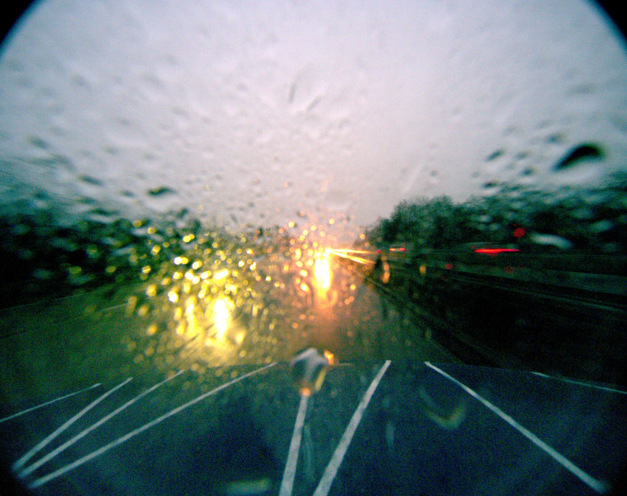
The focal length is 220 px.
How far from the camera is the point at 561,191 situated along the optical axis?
33809 mm

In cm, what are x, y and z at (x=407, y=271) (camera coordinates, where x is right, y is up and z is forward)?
(348, -80, 827)

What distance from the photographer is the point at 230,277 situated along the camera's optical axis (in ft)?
29.2

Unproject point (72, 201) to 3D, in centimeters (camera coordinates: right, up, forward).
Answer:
(-1295, 259, 1175)

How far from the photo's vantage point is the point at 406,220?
188 ft

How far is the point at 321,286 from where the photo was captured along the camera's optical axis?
31.3ft

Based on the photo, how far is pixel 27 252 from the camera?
34.4ft

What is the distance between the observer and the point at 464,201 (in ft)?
157

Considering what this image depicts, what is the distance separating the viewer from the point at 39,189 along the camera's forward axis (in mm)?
10710

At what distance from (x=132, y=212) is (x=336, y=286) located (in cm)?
1748

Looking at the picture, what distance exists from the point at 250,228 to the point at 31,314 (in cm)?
4209

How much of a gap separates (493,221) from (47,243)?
189ft

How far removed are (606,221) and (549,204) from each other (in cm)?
618

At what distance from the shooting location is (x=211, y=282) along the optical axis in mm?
8542

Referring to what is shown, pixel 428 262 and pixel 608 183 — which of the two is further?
pixel 608 183

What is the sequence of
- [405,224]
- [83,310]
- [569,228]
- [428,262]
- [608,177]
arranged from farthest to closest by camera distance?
[405,224] > [608,177] > [569,228] > [83,310] > [428,262]

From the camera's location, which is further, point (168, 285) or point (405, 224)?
point (405, 224)

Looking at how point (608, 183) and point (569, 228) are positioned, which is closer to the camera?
point (569, 228)

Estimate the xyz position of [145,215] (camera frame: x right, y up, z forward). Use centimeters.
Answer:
(-1524, 315, 1988)

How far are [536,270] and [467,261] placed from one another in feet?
5.82

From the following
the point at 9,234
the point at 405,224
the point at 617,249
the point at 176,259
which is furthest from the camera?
the point at 405,224

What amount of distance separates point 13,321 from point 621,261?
100 feet

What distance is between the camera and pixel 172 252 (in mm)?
19031
